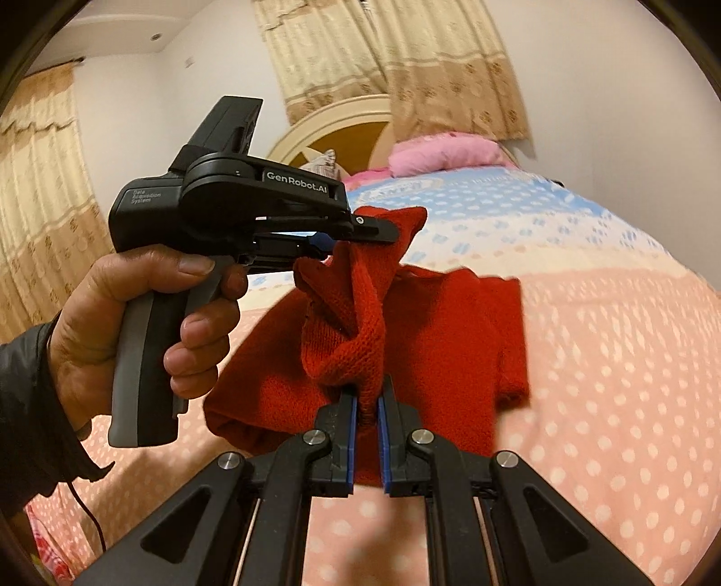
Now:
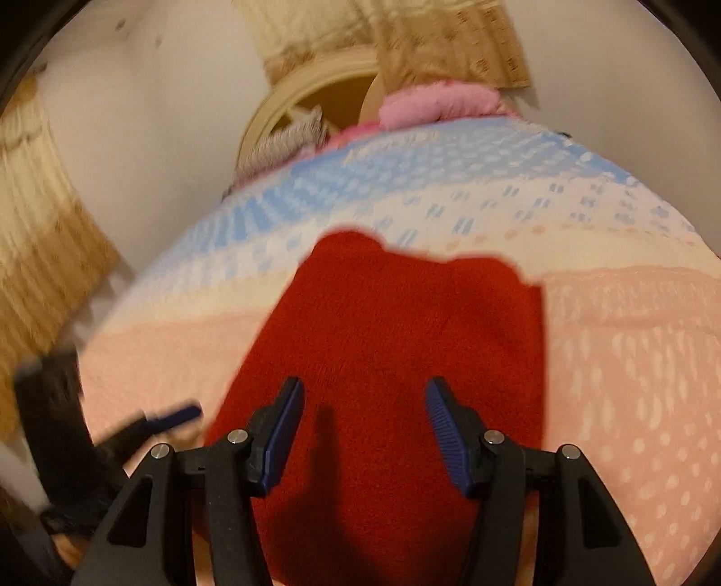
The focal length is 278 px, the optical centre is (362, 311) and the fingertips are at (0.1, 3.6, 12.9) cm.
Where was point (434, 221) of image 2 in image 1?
[437, 245]
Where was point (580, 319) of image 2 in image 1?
[550, 301]
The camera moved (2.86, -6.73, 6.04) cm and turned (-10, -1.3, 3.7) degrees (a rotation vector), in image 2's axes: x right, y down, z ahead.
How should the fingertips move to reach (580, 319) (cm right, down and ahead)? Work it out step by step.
Match in image 1: (550, 301)
Lens distortion: too large to triangulate
Estimated depth: about 15.9 cm
Right of the camera: about 16.2 cm
Down from the camera: about 0.6 cm
From the fingertips = (right, down, depth) - fingertips = (16.2, 0.6, 15.9) - (0.1, 3.6, 12.9) = (16.1, -3.0, 3.0) cm
Is that point where the fingertips would close? no
